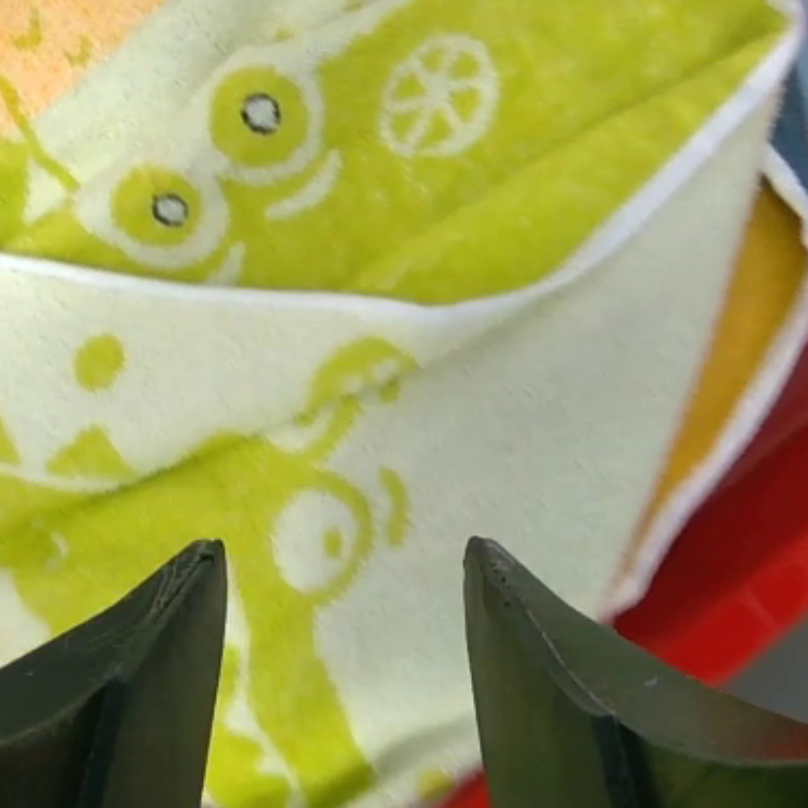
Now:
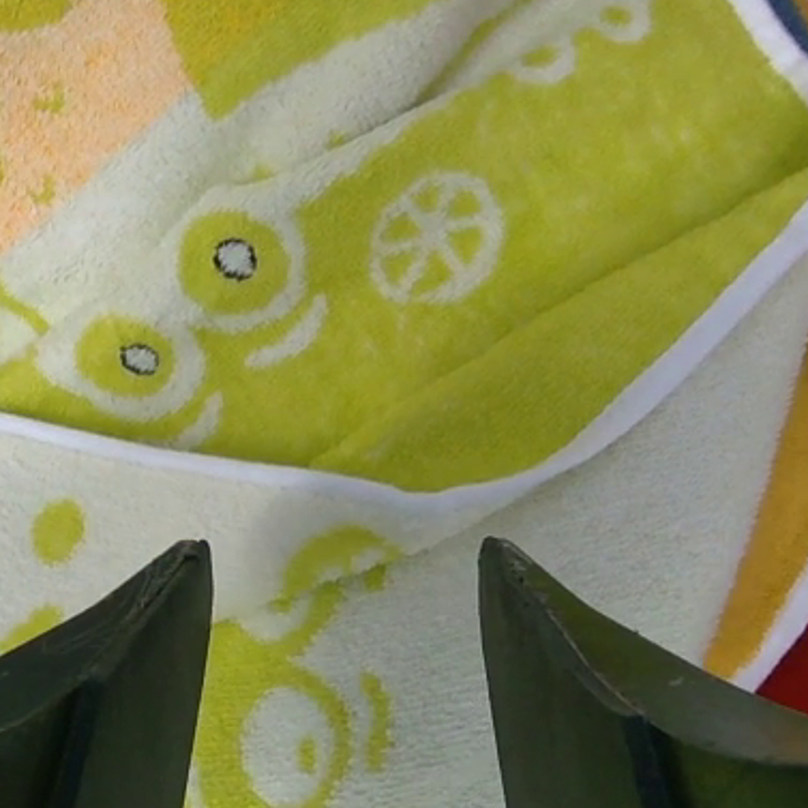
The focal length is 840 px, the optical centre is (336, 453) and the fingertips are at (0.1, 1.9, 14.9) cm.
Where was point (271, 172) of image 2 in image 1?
[293, 34]
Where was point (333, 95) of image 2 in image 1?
out of view
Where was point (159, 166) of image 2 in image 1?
[191, 27]
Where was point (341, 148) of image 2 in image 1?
[359, 12]
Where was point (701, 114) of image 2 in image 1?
out of view
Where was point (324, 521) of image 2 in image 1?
[346, 334]
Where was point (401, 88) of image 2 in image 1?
out of view
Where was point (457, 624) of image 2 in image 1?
[464, 426]
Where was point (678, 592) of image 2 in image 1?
[650, 390]
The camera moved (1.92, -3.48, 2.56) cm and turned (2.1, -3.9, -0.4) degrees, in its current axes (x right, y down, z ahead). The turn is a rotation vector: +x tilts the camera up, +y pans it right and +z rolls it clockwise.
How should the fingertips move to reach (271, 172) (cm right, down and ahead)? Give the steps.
Same point in image 1: (293, 34)
Lens distortion: small
With the camera's turn undone = (293, 34) rotated by (-2.1, 3.9, 0.4) degrees = (353, 72)
Shift in y = 72 - 172 = -100 px
Pixels from centre = 72 - 453 = -381 px
Depth = (focal length · move down - pixels from centre · move ahead) / shift = (840 · (-3.48) - (-381) · 2.56) / (-100) = (-2923.2 - (-975.36)) / (-100) = -1947.84 / (-100) = 19.5 cm
Right of the camera = (x - centre x) · depth / focal length = (271 - 336) · 19.5 / 840 = -1.5 cm
Down from the camera = (y - centre y) · depth / focal length = (172 - 453) · 19.5 / 840 = -6.5 cm
Offset = (right, down, depth) - fingertips = (-1.5, -6.5, 19.5) - (0.1, 1.9, 14.9) = (-1.6, -8.4, 4.6) cm
Would closing now pinch that exact spot? no
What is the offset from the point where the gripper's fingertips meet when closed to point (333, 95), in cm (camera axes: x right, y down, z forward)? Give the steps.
Same point in image 1: out of view, so can't triangulate
Estimated depth ≈ 18.2 cm
Right of the camera = (x - centre x) · depth / focal length = (333 - 336) · 18.2 / 840 = -0.1 cm
Down from the camera = (y - centre y) · depth / focal length = (95 - 453) · 18.2 / 840 = -7.8 cm
Offset = (right, down, depth) - fingertips = (-0.1, -7.8, 18.2) - (0.1, 1.9, 14.9) = (-0.2, -9.7, 3.3) cm
Would closing now pinch that exact spot? no
